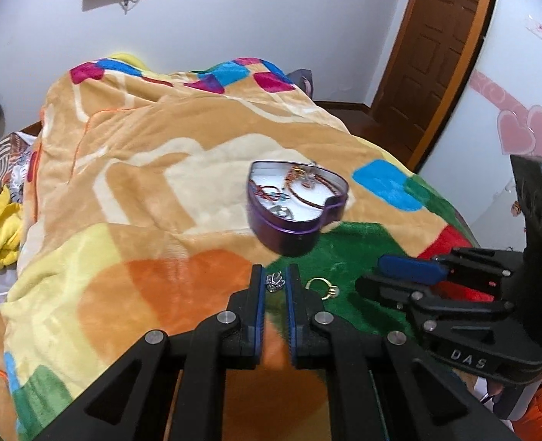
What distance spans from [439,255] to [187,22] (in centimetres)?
146.8

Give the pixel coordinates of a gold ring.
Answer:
[322,287]

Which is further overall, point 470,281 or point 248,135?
point 248,135

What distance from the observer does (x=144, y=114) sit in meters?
0.286

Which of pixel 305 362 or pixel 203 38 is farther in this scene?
pixel 203 38

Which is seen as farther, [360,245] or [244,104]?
[244,104]

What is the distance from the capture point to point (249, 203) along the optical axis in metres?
0.201

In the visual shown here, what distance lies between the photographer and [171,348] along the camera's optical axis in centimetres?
6.8

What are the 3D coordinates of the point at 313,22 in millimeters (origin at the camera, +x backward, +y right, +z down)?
(-1161, 278, -1340)

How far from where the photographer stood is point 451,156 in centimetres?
89.3

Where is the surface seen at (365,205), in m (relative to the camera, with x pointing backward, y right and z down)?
(-0.245, 0.104, -0.016)

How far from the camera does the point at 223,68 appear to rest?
2.072ft

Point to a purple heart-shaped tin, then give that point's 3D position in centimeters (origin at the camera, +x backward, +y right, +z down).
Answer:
(295, 211), at (-20.1, 2.1, -0.8)

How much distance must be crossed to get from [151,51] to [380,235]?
1426 mm

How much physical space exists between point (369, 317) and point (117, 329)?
0.561 feet

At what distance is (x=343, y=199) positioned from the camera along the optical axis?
0.693ft

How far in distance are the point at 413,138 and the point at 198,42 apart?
1.743 meters

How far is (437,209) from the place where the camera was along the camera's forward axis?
26.5cm

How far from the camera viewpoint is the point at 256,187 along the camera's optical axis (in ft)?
0.686

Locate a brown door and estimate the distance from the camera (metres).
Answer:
(429, 54), 1.159 metres

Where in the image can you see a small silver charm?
(275,282)
